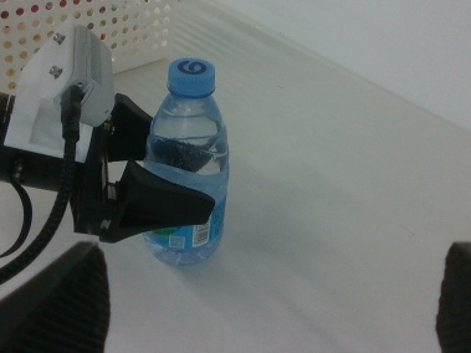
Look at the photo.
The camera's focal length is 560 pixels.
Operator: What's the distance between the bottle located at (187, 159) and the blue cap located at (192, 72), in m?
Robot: around 0.059 m
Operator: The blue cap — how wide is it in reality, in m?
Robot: around 0.029 m
